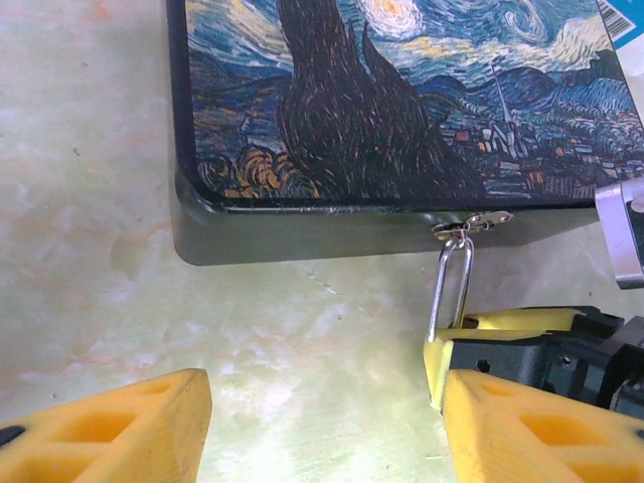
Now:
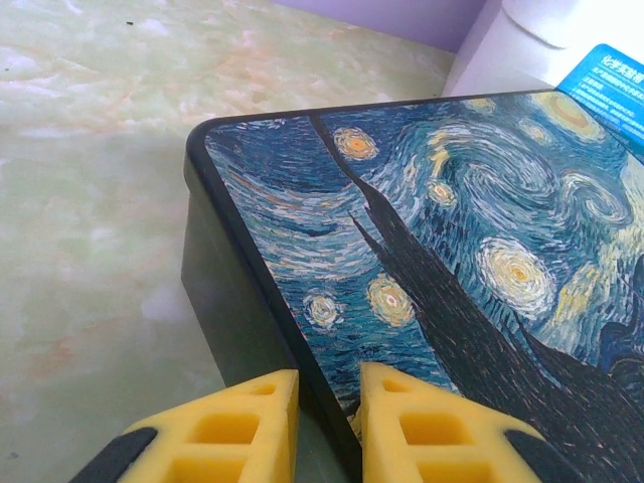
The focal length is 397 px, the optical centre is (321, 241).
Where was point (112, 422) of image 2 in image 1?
[142, 70]
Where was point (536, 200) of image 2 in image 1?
out of view
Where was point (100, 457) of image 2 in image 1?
on the gripper
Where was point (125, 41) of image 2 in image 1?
out of view
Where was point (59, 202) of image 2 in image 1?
out of view
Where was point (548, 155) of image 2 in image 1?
out of view
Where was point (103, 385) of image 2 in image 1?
[132, 48]
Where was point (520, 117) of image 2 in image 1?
out of view
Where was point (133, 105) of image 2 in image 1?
out of view
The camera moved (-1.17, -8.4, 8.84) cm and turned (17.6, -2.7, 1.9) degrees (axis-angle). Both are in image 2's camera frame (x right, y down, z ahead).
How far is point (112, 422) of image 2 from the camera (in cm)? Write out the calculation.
Same point in image 1: (142, 70)
Lens distortion: small
With the camera's turn undone = (142, 70) rotated by (-17.6, 2.7, -1.9) degrees = (173, 208)
Shift in y = 208 - 422 = -214 px
Pixels from centre = 208 - 241 = -33 px
Depth = (focal length * move down - pixels from centre * move ahead) / shift = (397 * (-8.4) - (-33) * 8.84) / (-214) = (-3334.8 - (-291.72)) / (-214) = -3043.08 / (-214) = 14.2 cm
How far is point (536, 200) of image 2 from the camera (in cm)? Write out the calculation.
Same point in image 1: out of view, so can't triangulate
Estimated depth: about 15.7 cm
